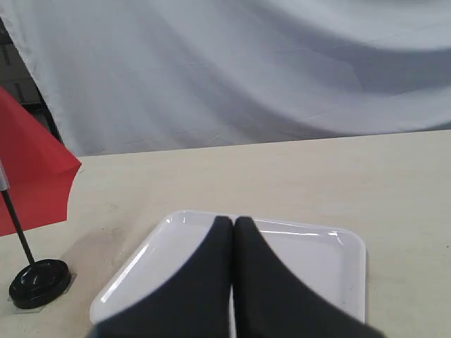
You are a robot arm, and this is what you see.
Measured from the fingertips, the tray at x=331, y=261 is 30.2 centimetres away.
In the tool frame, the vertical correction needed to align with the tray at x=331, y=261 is 17.1 centimetres down.
